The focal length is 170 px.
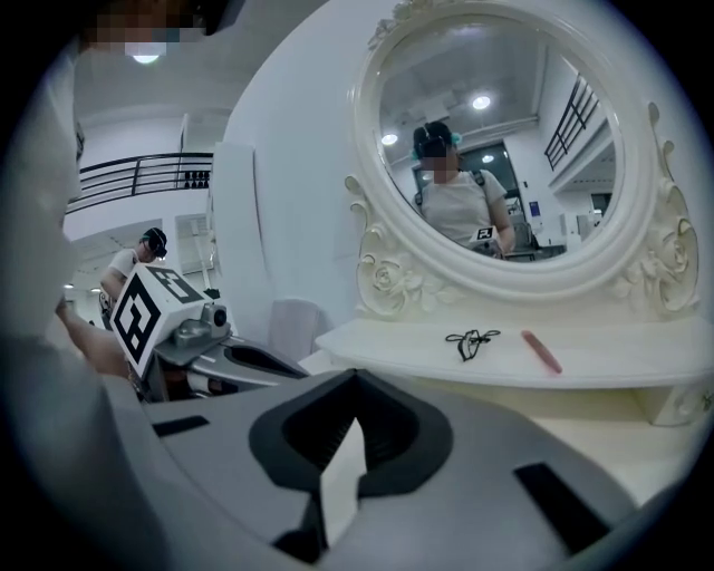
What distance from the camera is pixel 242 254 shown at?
790 mm

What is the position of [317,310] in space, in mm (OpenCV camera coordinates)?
(-149, 85, 569)

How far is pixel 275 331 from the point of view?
2.562 feet

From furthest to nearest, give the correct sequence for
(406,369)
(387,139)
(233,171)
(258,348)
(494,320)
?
1. (233,171)
2. (387,139)
3. (494,320)
4. (406,369)
5. (258,348)

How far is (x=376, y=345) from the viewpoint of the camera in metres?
0.261

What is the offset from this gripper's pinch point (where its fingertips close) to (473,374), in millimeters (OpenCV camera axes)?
(127, 41, 41)

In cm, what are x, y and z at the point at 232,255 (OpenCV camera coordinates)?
(-67.2, -16.0, 75.4)

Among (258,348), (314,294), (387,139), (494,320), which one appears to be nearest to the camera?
(258,348)

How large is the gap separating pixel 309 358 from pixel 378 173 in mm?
475

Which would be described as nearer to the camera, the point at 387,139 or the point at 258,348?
the point at 258,348

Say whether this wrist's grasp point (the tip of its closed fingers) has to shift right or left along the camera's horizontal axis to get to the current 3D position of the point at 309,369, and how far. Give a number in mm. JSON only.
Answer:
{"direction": "left", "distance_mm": 117}

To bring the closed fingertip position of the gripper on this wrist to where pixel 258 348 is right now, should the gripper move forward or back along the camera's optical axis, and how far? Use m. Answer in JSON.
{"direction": "forward", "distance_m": 0.043}

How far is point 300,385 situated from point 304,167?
65.0cm

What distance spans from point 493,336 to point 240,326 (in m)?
1.008

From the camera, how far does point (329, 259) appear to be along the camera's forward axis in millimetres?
500

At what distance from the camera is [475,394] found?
0.198m

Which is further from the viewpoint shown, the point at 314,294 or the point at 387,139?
the point at 314,294

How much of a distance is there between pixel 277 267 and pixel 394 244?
0.667 m

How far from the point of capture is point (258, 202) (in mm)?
827

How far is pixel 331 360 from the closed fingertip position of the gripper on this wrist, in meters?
0.221

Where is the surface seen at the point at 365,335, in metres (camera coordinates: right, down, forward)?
(0.009, 0.092, 0.308)

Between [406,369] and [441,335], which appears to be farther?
[441,335]

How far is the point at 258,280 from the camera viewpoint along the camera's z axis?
0.843 meters

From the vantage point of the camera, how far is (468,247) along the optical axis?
22.5cm

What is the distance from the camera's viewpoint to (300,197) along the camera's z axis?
544 mm

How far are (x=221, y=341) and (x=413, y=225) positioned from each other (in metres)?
0.297

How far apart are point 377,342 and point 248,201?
103.8cm
